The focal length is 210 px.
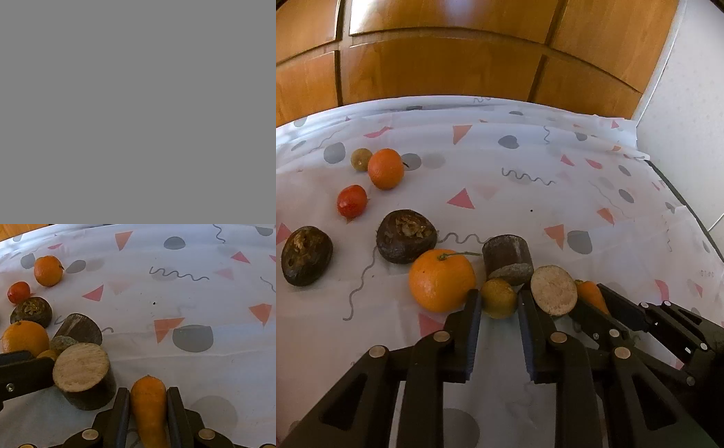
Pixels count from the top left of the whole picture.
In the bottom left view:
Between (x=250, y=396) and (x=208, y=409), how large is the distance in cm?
2.9

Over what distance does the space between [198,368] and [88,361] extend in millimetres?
69

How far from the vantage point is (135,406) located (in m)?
0.11

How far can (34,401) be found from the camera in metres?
0.13

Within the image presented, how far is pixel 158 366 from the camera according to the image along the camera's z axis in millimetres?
140

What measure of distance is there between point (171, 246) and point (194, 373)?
0.655ft

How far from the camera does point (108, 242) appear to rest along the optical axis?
0.904ft

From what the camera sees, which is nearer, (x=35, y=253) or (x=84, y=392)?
(x=84, y=392)

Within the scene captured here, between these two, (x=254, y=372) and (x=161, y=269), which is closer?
(x=254, y=372)

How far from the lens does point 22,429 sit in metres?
0.12

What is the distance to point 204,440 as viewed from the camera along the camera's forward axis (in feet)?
0.23

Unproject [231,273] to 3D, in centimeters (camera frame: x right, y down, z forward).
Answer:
(10.3, -7.0, 21.0)

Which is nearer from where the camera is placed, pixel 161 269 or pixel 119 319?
pixel 119 319

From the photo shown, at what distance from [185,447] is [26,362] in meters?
0.09

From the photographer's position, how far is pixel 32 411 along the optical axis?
4.91 inches

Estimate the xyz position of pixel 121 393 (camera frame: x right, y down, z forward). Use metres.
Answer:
(-0.009, 0.030, 0.109)

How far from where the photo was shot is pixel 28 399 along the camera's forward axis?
132 millimetres

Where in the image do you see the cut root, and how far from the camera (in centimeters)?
(83, 372), 11.3 centimeters

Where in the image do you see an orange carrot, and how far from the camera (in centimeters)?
[150, 417], 10.1 centimeters
